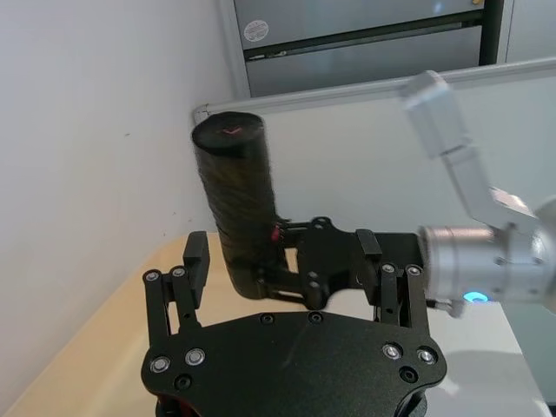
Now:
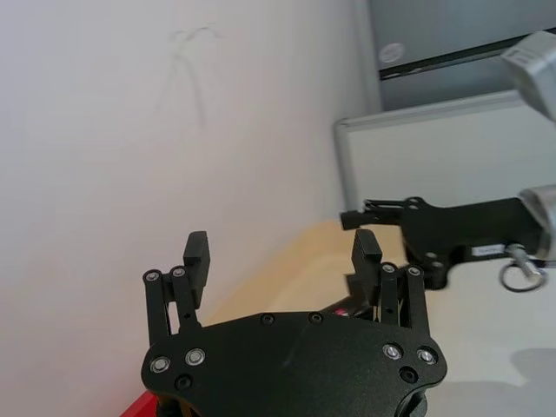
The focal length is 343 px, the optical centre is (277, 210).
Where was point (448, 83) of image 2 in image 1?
[313, 70]
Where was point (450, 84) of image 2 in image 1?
[315, 71]
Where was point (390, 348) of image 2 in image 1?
on the gripper
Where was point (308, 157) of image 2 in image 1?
[165, 147]
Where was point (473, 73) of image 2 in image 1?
[335, 61]
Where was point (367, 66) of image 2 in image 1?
[230, 45]
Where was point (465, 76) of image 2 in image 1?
[328, 64]
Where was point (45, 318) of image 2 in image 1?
out of view
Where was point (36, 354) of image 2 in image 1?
out of view
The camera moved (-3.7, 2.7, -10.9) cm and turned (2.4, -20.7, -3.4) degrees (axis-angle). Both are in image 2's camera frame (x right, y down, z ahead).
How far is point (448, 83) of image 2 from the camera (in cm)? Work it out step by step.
Match in image 1: (313, 70)
Lens distortion: small
With the camera's turn undone = (313, 70) rotated by (-2.4, 20.7, 3.4) degrees = (457, 78)
Disparity in x = 457 - 448 = 9 px, too small to triangulate
Estimated depth ≈ 100.7 cm
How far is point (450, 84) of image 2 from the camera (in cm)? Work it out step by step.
Match in image 1: (315, 71)
Lens distortion: small
With the camera's turn undone = (315, 71) rotated by (-2.4, 20.7, 3.4) degrees = (459, 79)
Disparity in x = 459 - 450 = 9 px, too small to triangulate
Estimated depth ≈ 100.6 cm
